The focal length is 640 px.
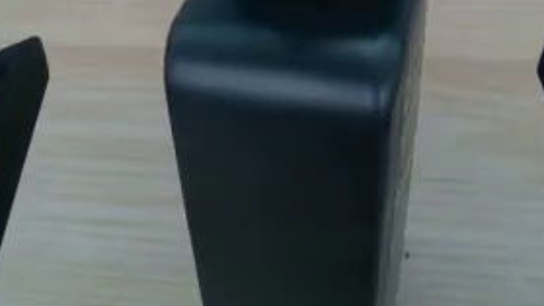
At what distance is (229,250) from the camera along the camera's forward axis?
10.9cm

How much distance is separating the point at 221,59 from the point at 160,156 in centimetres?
13.1

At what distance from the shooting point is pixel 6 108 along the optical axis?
0.10m

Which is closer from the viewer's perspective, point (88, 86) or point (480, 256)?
point (480, 256)

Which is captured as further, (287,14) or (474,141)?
(474,141)

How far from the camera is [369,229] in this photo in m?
0.10

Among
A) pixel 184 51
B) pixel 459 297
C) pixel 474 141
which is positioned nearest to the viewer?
pixel 184 51

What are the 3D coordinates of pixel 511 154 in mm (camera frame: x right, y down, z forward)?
(77, 0, 208)

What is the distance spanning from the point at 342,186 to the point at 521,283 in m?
0.10

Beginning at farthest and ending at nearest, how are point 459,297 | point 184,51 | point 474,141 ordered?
point 474,141 → point 459,297 → point 184,51

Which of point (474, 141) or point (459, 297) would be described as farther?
point (474, 141)

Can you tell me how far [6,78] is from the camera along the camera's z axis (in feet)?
0.34

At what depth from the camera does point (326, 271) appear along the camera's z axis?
0.11 metres

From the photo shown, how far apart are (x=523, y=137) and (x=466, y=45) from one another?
55mm

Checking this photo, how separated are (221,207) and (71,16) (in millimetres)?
212

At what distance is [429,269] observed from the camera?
178mm

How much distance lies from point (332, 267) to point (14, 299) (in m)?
0.11

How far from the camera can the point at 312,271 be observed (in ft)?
0.35

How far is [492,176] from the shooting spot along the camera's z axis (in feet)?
0.66

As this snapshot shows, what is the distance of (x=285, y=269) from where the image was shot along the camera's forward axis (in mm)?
109

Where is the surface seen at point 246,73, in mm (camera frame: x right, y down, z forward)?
(-4, -11, 86)

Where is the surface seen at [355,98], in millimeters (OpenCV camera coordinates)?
(11, -7, 84)
